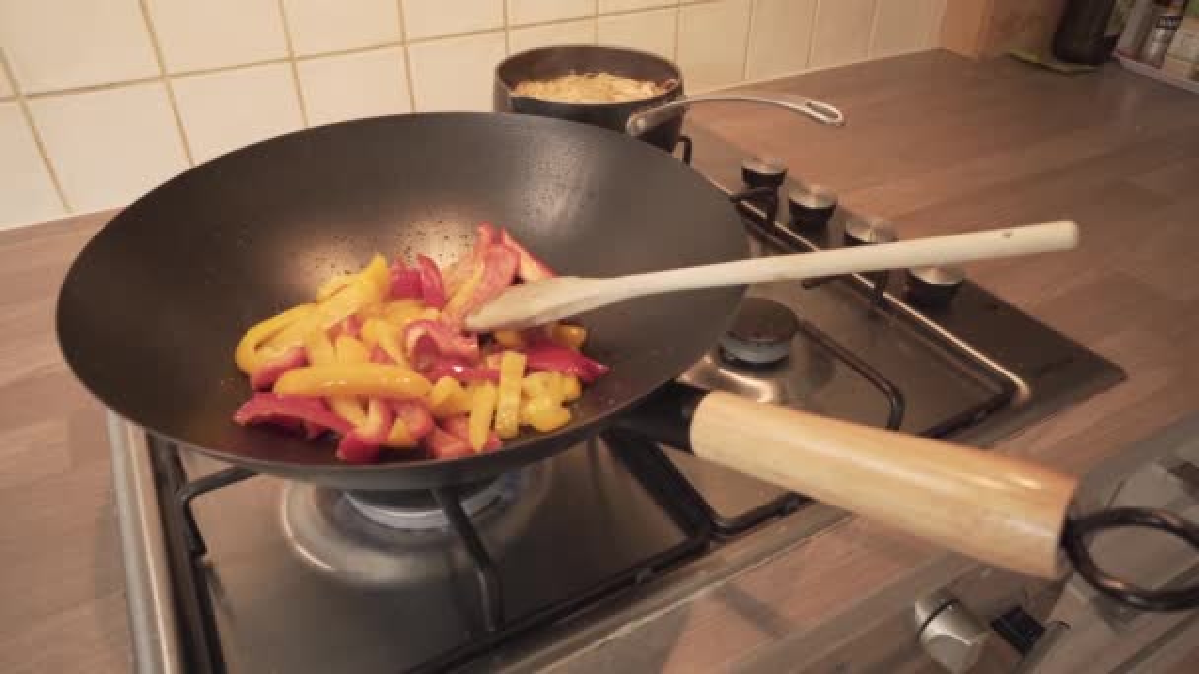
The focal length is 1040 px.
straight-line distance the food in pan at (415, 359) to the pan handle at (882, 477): 0.243 m
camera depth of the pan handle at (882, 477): 0.372 m
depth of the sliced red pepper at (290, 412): 0.467 m
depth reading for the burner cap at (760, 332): 0.598 m
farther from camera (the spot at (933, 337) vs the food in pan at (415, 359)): The spot at (933, 337)
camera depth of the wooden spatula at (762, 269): 0.448 m
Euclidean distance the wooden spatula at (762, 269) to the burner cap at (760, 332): 0.155 m
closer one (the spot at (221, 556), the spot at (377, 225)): The spot at (221, 556)
